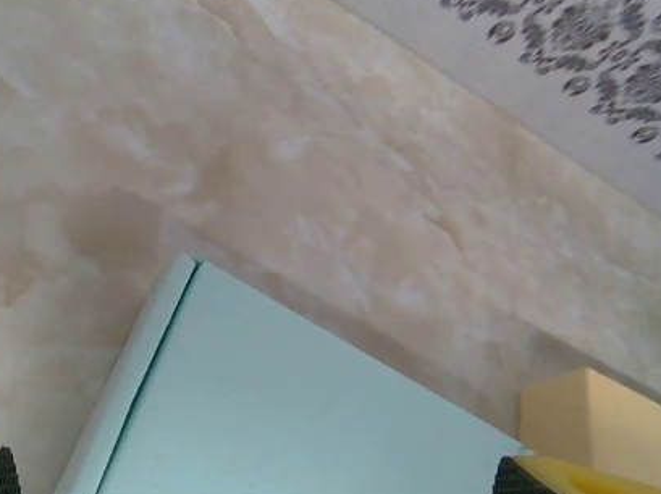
How far are you from the box seen at 264,481? Measure from the fingertips.

roughly 0.097 m

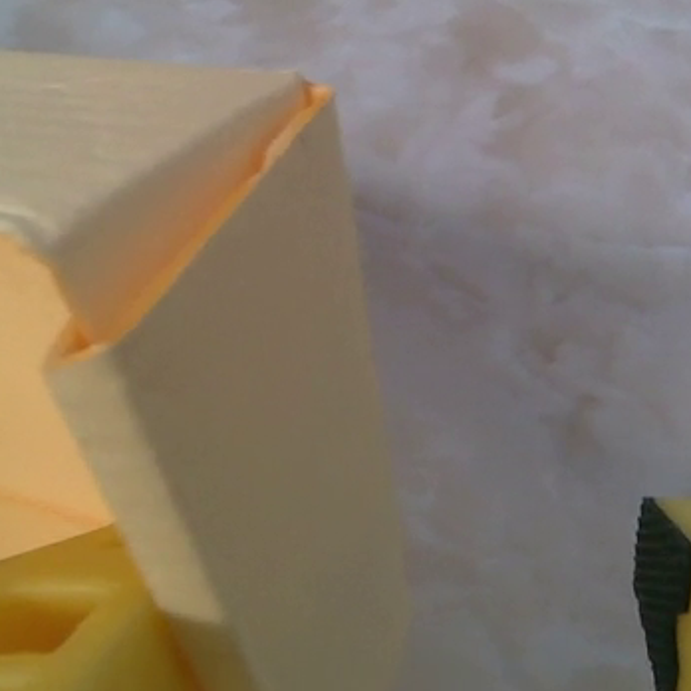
How far are you from the paper box seen at 84,292? Measure from the fingertips.

roughly 0.058 m

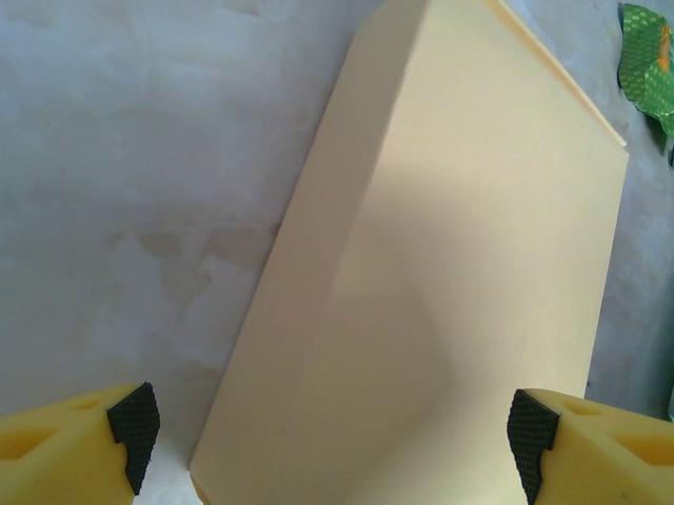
How far are you from the pale yellow paper box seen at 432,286? Measure from the fingertips.

roughly 0.035 m

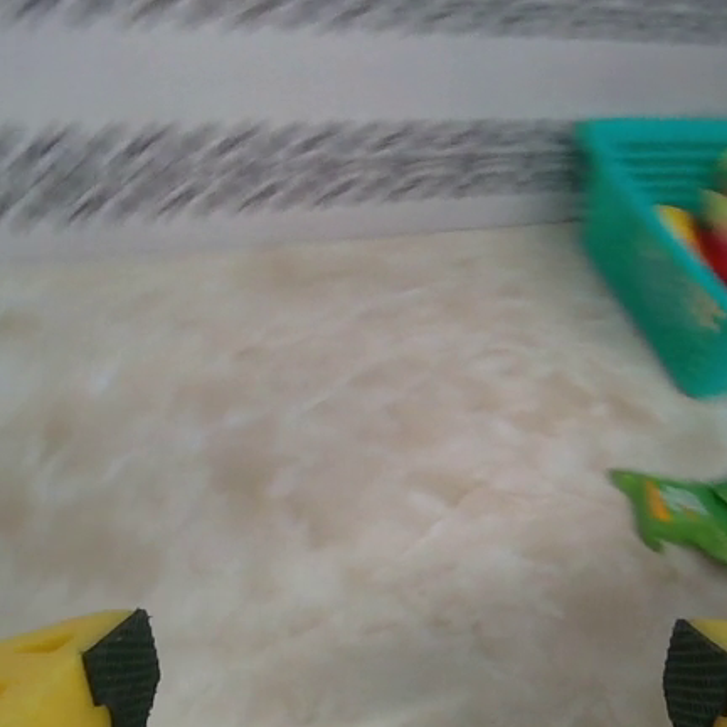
How far are you from the green snack packet seen at 684,514? Measure from the fingertips.

roughly 0.366 m

